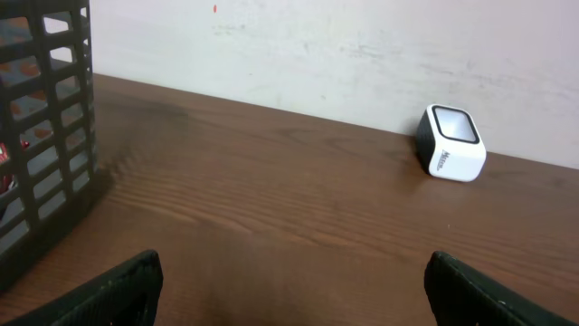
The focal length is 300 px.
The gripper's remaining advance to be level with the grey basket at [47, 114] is thirteen centimetres.
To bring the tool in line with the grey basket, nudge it left.
